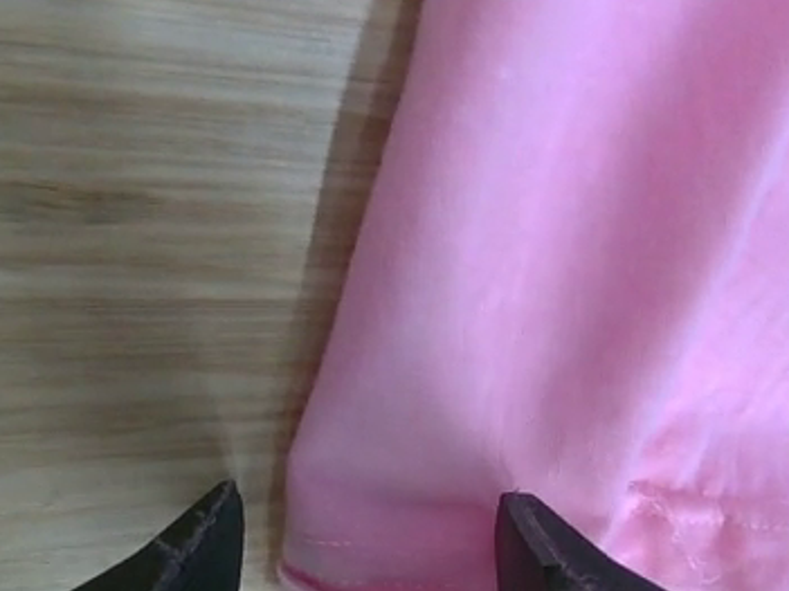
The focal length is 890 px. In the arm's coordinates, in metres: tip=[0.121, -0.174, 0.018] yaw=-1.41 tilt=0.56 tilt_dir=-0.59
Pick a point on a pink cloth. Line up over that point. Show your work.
Pink cloth: at (733, 264)
Where the gripper would land: (367, 503)
Offset right in the picture ≈ 0.072 m
Offset up in the picture ≈ 0.034 m
Picture right, in the arm's axes = (cos(yaw), sin(yaw)) = (cos(-1.41), sin(-1.41)) = (0.160, -0.987)
Picture up, in the arm's axes = (-sin(yaw), cos(yaw)) = (0.987, 0.160)
Move = offset right * picture right + offset up * picture up = 0.072 * (0.160, -0.987) + 0.034 * (0.987, 0.160) = (0.045, -0.066) m
Target = tip + move = (0.121, -0.174) + (0.045, -0.066) = (0.166, -0.240) m
Length of the move = sqrt(0.045^2 + (-0.066)^2) = 0.080 m
Already lined up (within 0.02 m)? 0.080 >= 0.02, so no
